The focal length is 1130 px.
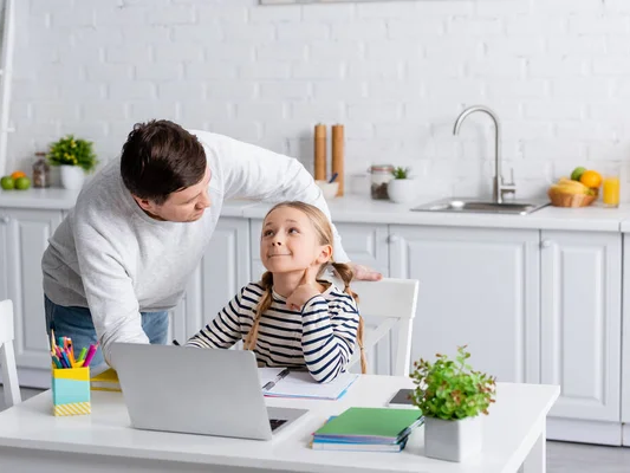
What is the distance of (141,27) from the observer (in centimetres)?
494

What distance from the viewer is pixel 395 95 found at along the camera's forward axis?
4.57 m

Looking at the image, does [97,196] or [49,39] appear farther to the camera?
[49,39]

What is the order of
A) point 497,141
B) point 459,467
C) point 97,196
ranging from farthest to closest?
point 497,141, point 97,196, point 459,467

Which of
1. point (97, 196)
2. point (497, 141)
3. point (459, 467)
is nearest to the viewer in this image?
point (459, 467)

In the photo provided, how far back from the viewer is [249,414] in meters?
1.95

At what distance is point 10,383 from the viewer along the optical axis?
2.52 m

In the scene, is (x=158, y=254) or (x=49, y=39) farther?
(x=49, y=39)

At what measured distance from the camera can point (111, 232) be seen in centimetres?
244

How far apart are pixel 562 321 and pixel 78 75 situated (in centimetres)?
245

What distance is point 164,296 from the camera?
2.76 meters

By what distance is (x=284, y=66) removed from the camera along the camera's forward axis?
15.5ft

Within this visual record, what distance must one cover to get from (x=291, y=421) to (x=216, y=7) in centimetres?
308

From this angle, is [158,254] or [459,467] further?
[158,254]

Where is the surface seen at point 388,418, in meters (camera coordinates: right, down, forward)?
(0.13, 0.32, 2.01)

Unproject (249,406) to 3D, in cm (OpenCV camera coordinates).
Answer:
(-11, 29, 194)

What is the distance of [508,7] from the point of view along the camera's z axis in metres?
4.35

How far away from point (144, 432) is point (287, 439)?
27 cm

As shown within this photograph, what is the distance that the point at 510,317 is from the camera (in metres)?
3.98

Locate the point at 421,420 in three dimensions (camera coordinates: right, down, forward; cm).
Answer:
(19, 33, 200)

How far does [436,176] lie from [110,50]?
5.16 ft

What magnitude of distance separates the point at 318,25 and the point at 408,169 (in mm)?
730

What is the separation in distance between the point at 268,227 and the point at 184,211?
0.18 m
